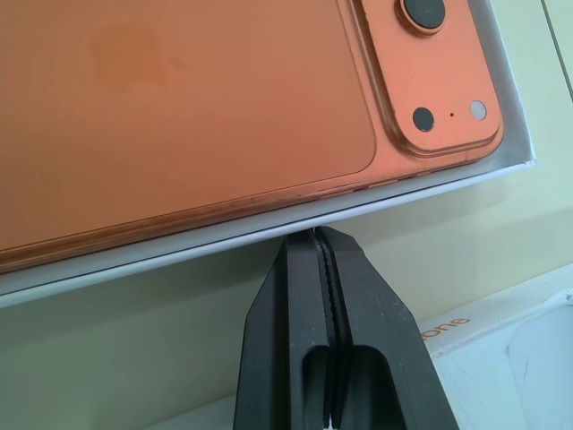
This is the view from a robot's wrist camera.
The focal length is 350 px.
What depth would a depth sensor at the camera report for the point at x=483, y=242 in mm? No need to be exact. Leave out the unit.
127

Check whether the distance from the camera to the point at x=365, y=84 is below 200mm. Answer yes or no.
Yes.

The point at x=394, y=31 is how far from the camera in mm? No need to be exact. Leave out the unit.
97

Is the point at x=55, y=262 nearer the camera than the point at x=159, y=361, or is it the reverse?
point at x=55, y=262

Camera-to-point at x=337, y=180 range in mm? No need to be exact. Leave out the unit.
88

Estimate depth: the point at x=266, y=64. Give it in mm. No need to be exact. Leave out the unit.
87

